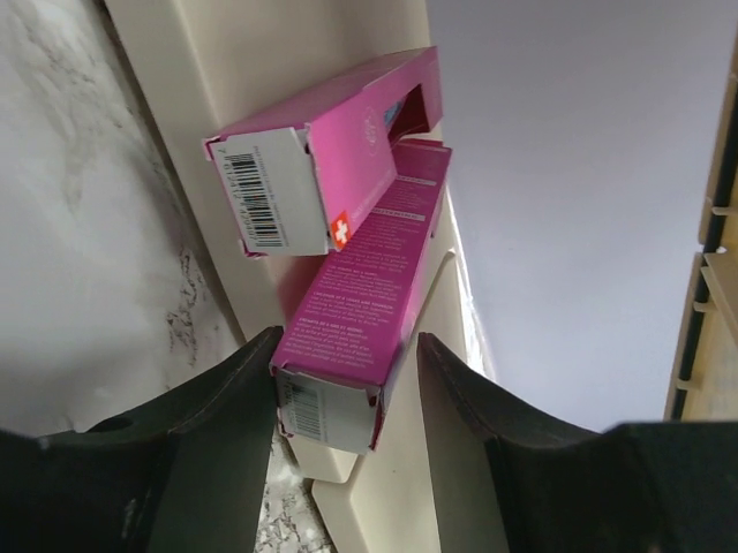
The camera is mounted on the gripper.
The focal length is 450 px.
**Question:** How far into the scene is the shelf at (231, 58), counting from the camera? I need it in cm. Return JSON.
**Answer:** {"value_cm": 13.2}

**Question:** What is the true 3D distance from the shelf at (231, 58) to point (699, 209)? I need it in cm. Return JSON.
**Answer:** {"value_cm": 49.1}

**Question:** Is the pink box at (358, 288) less than 30 cm out from the lens? Return JSON.
**Answer:** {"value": true}

